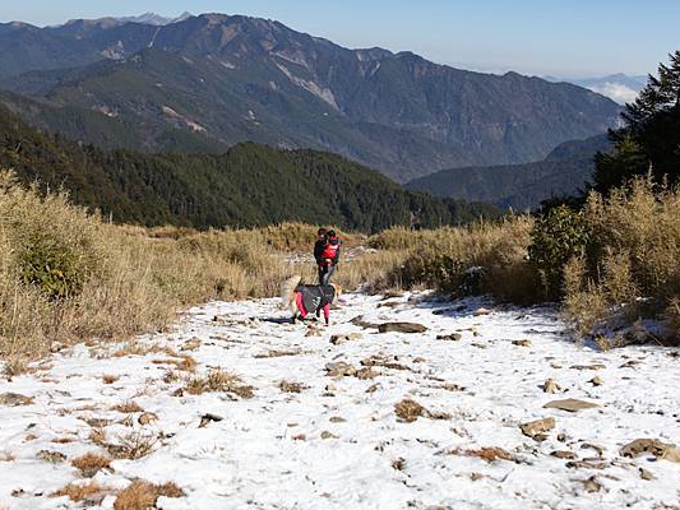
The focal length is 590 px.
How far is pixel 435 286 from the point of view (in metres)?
12.0

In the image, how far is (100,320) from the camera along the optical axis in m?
7.52

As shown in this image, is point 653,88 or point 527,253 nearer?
point 527,253

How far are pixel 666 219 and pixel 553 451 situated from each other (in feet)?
18.4

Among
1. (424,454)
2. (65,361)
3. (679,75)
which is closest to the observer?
(424,454)

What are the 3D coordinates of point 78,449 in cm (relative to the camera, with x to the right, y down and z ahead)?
(-170, 127, 379)

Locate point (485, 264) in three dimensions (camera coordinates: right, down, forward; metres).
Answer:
(2.78, 0.18, 11.35)

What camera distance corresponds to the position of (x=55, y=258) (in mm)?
8422

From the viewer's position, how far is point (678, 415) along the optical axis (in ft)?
15.5

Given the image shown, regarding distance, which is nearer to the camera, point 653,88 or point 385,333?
point 385,333

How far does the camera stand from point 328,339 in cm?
823

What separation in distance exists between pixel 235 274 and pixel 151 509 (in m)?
10.5

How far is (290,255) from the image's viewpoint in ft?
66.5

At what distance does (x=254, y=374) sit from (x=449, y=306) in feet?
16.8

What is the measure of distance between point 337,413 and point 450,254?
8.44 m

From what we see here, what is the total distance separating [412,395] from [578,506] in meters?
2.12

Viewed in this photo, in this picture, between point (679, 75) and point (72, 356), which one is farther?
point (679, 75)

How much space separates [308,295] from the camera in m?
9.12

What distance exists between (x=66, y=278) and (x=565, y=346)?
6.88 meters

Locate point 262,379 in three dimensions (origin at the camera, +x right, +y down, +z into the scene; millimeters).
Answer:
(-783, 1250, 5903)

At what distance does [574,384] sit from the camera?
222 inches

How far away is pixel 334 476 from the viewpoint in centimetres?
370

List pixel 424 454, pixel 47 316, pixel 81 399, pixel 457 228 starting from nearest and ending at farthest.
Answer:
pixel 424 454 → pixel 81 399 → pixel 47 316 → pixel 457 228
